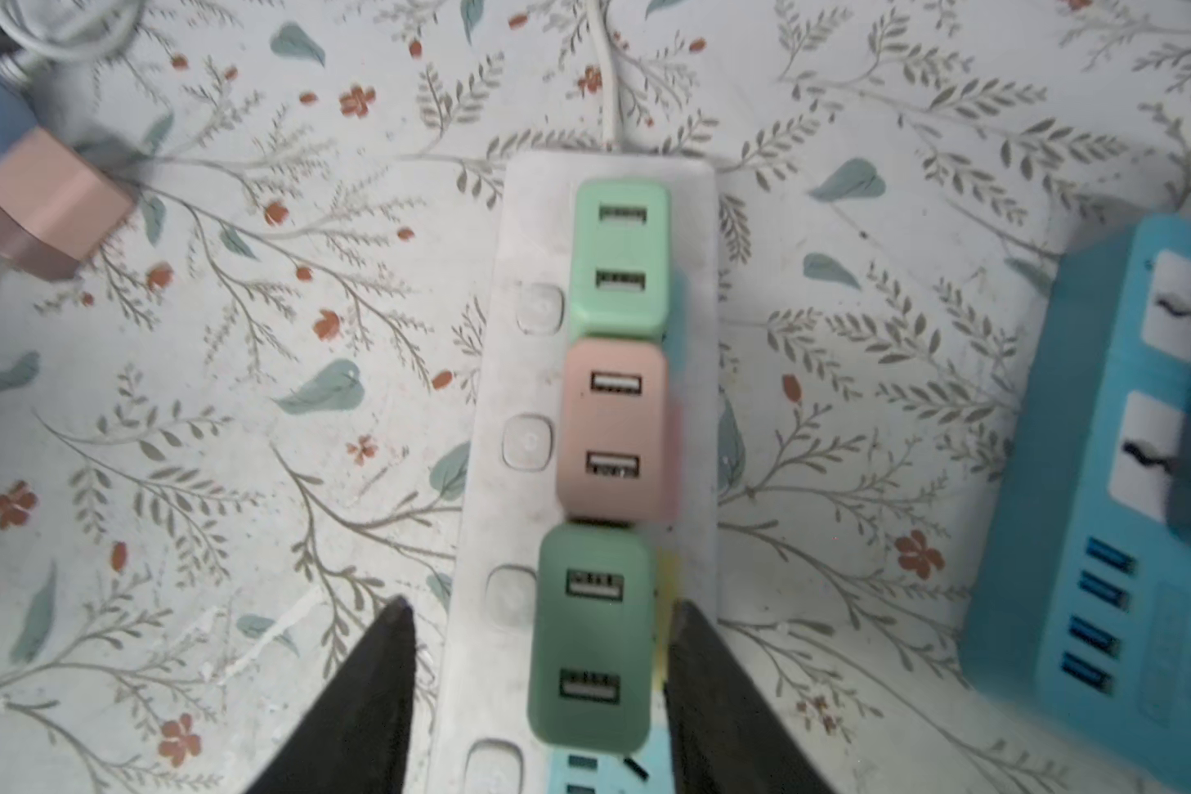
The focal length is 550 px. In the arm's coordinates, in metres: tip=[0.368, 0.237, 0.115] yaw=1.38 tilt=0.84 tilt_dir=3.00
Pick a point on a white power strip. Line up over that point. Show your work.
White power strip: pixel (491, 757)
Where the gripper would land: (541, 613)
Error right in the picture ≈ -0.016 m
Error up in the picture ≈ -0.038 m
Picture right, in the arm's axes = (cos(yaw), sin(yaw)) = (cos(1.38), sin(1.38)) = (0.190, 0.982)
Picture up, in the arm's axes = (-sin(yaw), cos(yaw)) = (-0.982, 0.190)
Move = error right · picture right + error up · picture up = -0.016 · (0.190, 0.982) + (-0.038) · (-0.982, 0.190) = (0.034, -0.023) m
Goal = tip + move = (0.368, 0.237) + (0.034, -0.023) = (0.402, 0.214) m
Length of the move = √(0.034² + (-0.023)²) = 0.041 m
Lined up already (within 0.02 m)? 0.041 ≥ 0.02, so no
